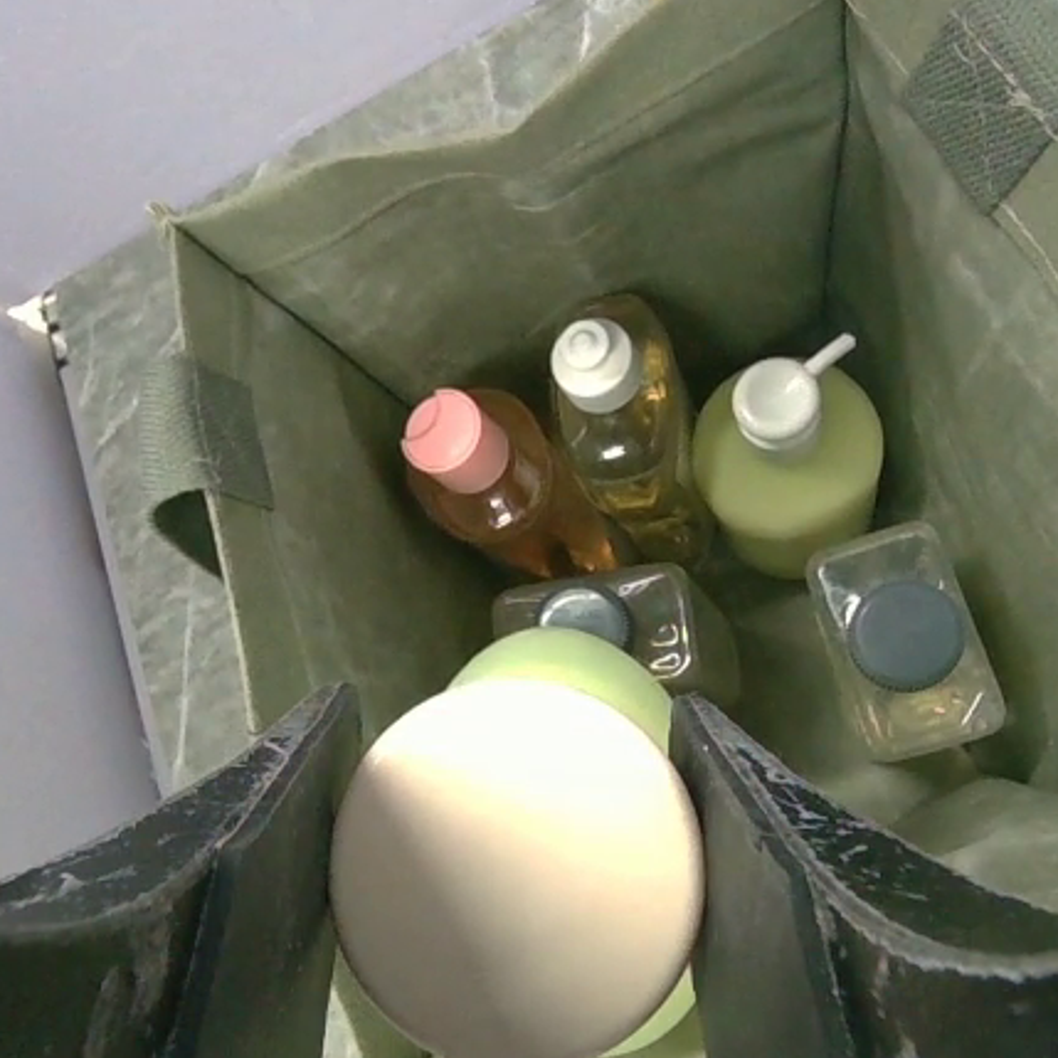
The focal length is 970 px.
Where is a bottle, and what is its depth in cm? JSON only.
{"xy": [790, 430], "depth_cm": 34.0}
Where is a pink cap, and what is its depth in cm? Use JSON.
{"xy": [457, 442], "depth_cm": 34.2}
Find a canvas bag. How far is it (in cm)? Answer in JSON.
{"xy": [795, 164], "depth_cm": 31.9}
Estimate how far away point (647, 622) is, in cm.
34.5
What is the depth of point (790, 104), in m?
0.29
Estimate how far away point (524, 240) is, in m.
0.32
